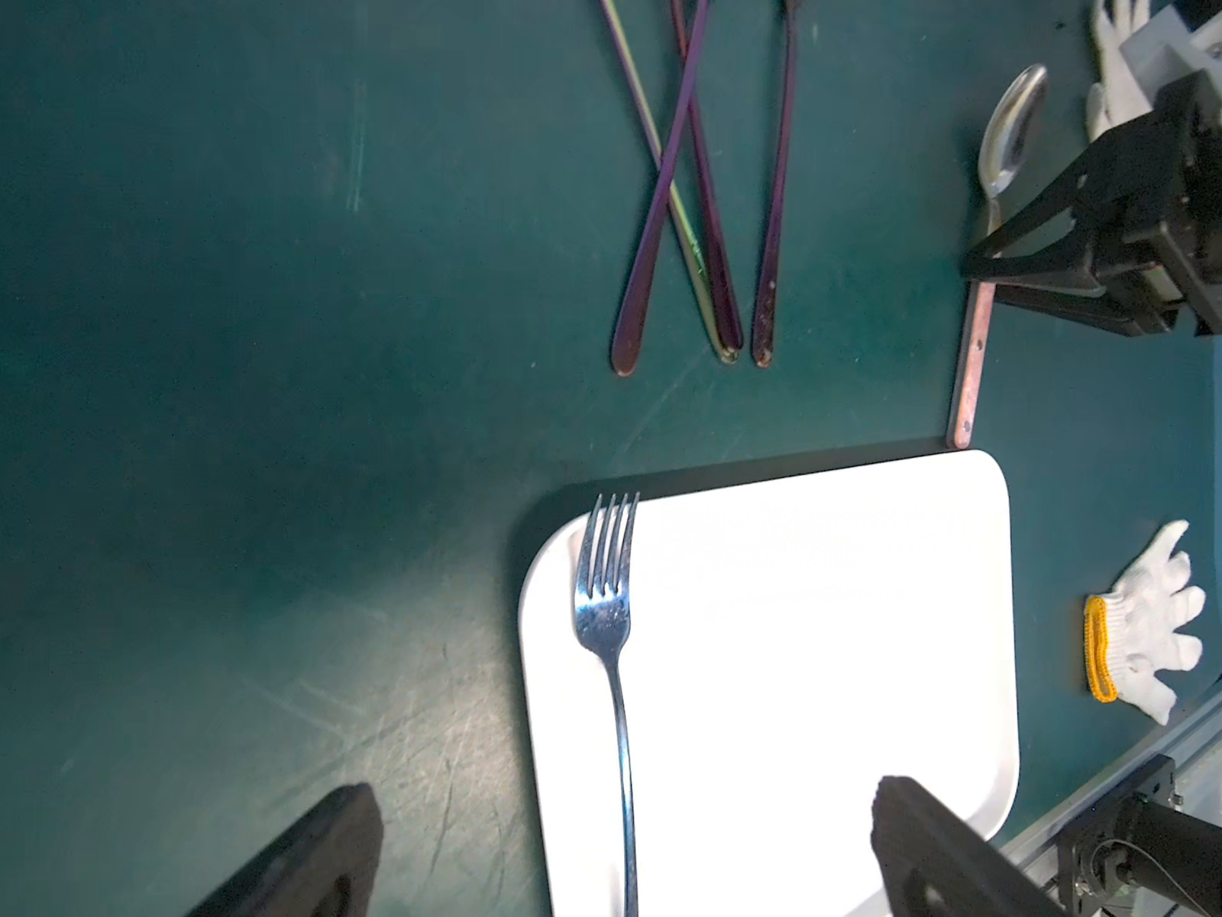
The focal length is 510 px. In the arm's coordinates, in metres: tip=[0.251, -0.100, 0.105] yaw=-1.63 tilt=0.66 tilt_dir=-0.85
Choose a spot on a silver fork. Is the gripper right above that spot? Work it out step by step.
Silver fork: at (602, 571)
Spot straight below the gripper: (499, 621)
Error right in the picture: about 0.036 m
Error up in the picture: about 0.013 m
Picture right, in the arm's axes = (cos(yaw), sin(yaw)) = (cos(-1.63), sin(-1.63)) = (-0.059, -0.998)
Picture up, in the arm's axes = (-sin(yaw), cos(yaw)) = (0.998, -0.059)
Move = error right * picture right + error up * picture up = 0.036 * (-0.059, -0.998) + 0.013 * (0.998, -0.059) = (0.011, -0.037) m
New position = tip + move = (0.251, -0.100) + (0.011, -0.037) = (0.262, -0.137) m
Length of the move = sqrt(0.011^2 + (-0.037)^2) = 0.039 m
Lined up (within 0.02 m)? 0.039 >= 0.02, so no
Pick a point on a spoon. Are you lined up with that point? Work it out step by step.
Spoon: at (1015, 116)
Spot straight below the gripper: (499, 621)
Error right in the picture: about 0.283 m
Error up in the picture: about 0.231 m
Picture right, in the arm's axes = (cos(yaw), sin(yaw)) = (cos(-1.63), sin(-1.63)) = (-0.059, -0.998)
Picture up, in the arm's axes = (-sin(yaw), cos(yaw)) = (0.998, -0.059)
Move = error right * picture right + error up * picture up = 0.283 * (-0.059, -0.998) + 0.231 * (0.998, -0.059) = (0.214, -0.296) m
New position = tip + move = (0.251, -0.100) + (0.214, -0.296) = (0.465, -0.396) m
Length of the move = sqrt(0.214^2 + (-0.296)^2) = 0.365 m
Lined up (within 0.02 m)? 0.365 >= 0.02, so no
